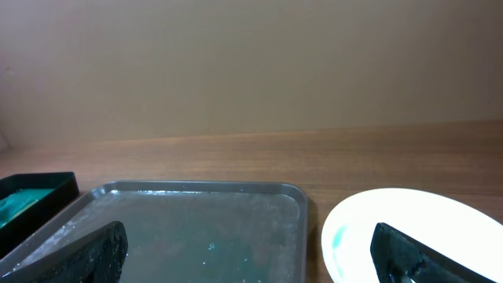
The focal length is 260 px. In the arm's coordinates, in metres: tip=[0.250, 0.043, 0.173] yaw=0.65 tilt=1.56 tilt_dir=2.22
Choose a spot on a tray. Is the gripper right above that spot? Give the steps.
Tray: at (215, 231)
Going straight down, the gripper lands: below the picture
Gap right in the picture ≈ -0.075 m
Gap up in the picture ≈ 0.192 m
Picture right, in the arm's axes = (cos(yaw), sin(yaw)) = (cos(0.65), sin(0.65)) = (0.796, 0.605)
Picture up, in the arm's axes = (-sin(yaw), cos(yaw)) = (-0.605, 0.796)
Move = gap right · picture right + gap up · picture up = -0.075 · (0.796, 0.605) + 0.192 · (-0.605, 0.796) = (-0.176, 0.107) m
Goal = tip + move = (0.250, 0.043) + (-0.176, 0.107) = (0.074, 0.150) m
Length of the move = √((-0.176)² + 0.107²) = 0.206 m
Lined up (within 0.02 m)? 0.206 ≥ 0.02, so no
